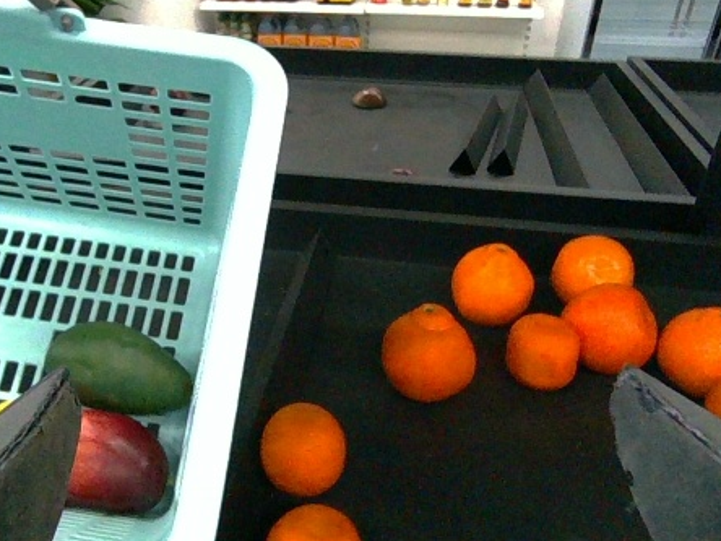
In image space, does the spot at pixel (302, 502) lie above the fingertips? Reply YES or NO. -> NO
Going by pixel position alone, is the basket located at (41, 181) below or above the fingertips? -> above
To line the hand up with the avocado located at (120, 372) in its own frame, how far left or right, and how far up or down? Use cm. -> 11.1cm to the left, then 21.4cm down
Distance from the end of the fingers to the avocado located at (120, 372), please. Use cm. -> 34.1cm
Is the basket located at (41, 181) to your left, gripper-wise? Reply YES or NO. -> YES
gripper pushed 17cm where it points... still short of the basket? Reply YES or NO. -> YES
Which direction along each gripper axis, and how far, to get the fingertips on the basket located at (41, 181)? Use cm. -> 18.0cm to the left, then 12.7cm down, then 34.5cm forward
